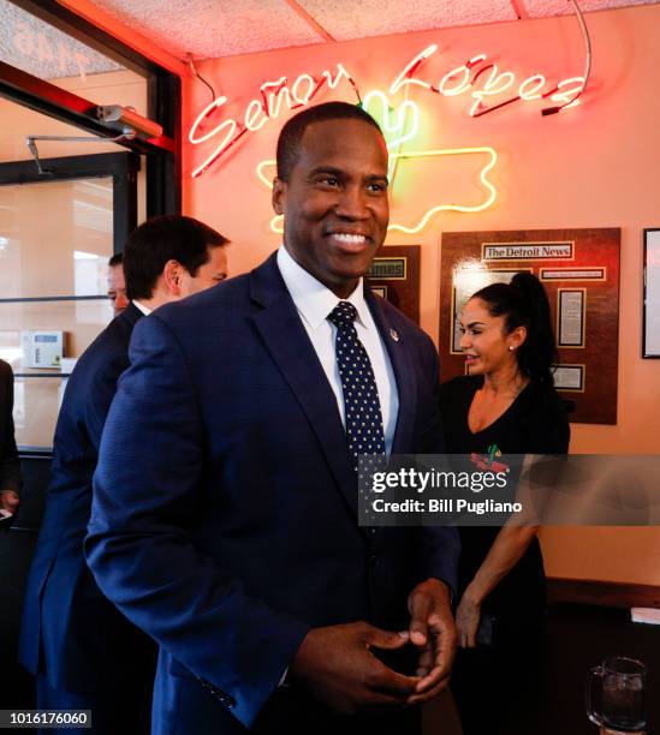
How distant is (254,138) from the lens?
363 cm

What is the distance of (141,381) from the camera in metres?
1.00

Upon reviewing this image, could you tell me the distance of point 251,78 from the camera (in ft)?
11.9

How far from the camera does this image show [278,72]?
3.59 m

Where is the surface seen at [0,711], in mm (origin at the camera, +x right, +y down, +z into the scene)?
(-1230, 1286, 2564)

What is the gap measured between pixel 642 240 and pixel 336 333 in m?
2.33

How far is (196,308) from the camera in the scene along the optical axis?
1.09 meters

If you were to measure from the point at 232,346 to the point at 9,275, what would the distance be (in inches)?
121

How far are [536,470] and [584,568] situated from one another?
1.10 m

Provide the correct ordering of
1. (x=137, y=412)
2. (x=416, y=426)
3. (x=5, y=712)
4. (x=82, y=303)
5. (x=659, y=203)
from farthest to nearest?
(x=82, y=303), (x=659, y=203), (x=5, y=712), (x=416, y=426), (x=137, y=412)

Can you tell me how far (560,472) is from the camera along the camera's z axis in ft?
8.34

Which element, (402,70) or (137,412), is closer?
(137,412)

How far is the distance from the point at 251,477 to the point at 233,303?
29 centimetres

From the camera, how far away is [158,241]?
226 centimetres

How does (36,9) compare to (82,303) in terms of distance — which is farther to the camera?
(82,303)

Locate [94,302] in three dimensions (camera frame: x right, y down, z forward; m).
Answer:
(-1.25, -0.35, 3.64)

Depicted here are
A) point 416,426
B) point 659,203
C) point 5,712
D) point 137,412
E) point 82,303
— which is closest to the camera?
point 137,412

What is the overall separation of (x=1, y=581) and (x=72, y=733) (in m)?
1.76

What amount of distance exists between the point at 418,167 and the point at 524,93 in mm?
577

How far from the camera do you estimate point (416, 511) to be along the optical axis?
1.34 m

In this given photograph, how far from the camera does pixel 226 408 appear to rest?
103 cm

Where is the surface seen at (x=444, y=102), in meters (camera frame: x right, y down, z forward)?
(0.55, -1.28, 3.31)

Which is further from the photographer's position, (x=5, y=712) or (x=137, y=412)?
(x=5, y=712)
